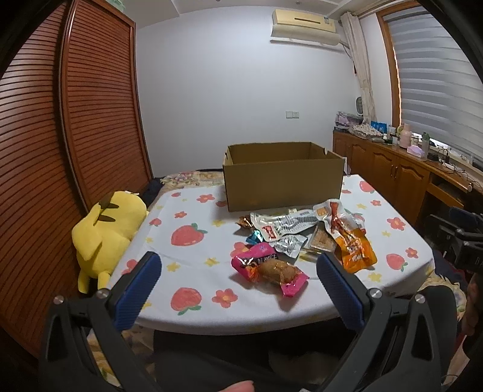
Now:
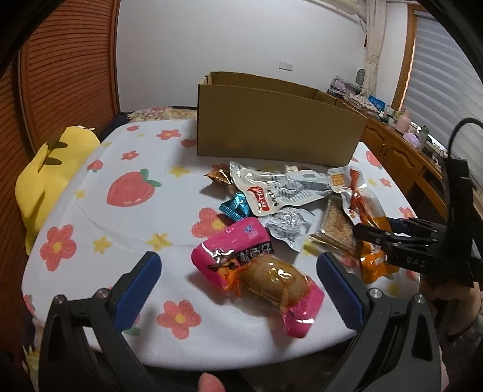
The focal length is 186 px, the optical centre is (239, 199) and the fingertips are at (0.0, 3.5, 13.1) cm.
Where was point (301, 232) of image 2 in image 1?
[296, 247]
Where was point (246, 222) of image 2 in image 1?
[260, 244]
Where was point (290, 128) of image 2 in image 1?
[287, 184]
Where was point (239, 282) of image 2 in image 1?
[257, 273]
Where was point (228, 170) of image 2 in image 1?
[250, 218]
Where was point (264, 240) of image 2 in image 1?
[271, 253]
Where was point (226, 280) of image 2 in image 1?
[250, 272]
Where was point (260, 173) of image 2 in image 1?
[271, 217]
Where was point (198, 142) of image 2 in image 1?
[228, 203]
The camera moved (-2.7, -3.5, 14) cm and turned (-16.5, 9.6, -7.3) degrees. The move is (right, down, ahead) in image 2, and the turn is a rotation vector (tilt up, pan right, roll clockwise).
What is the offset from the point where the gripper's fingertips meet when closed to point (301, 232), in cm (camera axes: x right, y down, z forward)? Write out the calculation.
In image 1: (296, 247)
Lens distortion: small
Corrected for the turn = (296, 247) rotated by (16.5, -9.6, 7.3) degrees = (259, 196)
Shift in x = 259 - 301 = -42 px
Pixels from centre = 259 - 239 = 20 px
Depth = (focal length * move right - pixels from centre * move ahead) / shift = (186 * (-2.7) - 20 * 14) / (-42) = (-502.2 - 280) / (-42) = -782.2 / (-42) = 18.6 cm
Right of the camera: about 6.6 cm
Down from the camera: about 3.4 cm
Offset = (right, down, depth) - fingertips = (6.6, 3.4, 18.6) - (0.0, 3.5, 13.1) = (6.6, -0.1, 5.5) cm
If I closed now, would that point be between the fingertips? no
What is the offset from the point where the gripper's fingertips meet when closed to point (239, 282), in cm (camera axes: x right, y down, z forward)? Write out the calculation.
In image 1: (257, 273)
Lens distortion: small
Corrected for the turn = (257, 273) rotated by (16.5, -9.6, 7.3) degrees = (220, 216)
Shift in y = 216 - 282 = -66 px
Pixels from centre = 216 - 199 = 17 px
Depth = (focal length * move down - pixels from centre * move ahead) / shift = (186 * (-3.5) - 17 * 14) / (-66) = (-651 - 238) / (-66) = -889 / (-66) = 13.5 cm
Right of the camera: about 0.0 cm
Down from the camera: about 6.4 cm
Offset = (right, down, depth) - fingertips = (0.0, 6.4, 13.5) - (0.0, 3.5, 13.1) = (0.0, 2.9, 0.4) cm
If I closed now, would that point be between the fingertips? no
